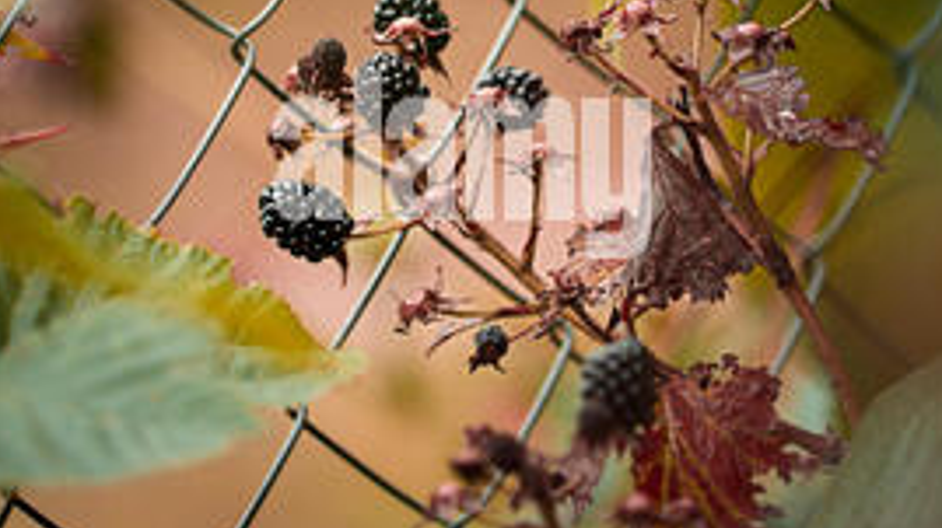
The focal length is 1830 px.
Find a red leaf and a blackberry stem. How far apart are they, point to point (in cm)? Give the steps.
Red leaf: pixel (716, 484), depth ≈ 34.8 cm
Blackberry stem: pixel (775, 253), depth ≈ 37.4 cm
Offset across the image ≈ 4.6 cm
Depth offset = 37.4 − 34.8 = 2.6 cm
Straight-line distance = √(offset across the image² + depth offset²) = √(4.6² + 2.6²) = 5.3 cm
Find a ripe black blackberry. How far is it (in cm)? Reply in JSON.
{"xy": [618, 393], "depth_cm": 32.5}
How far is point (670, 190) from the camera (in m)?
0.363
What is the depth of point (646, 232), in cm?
36.2
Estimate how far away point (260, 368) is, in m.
0.316
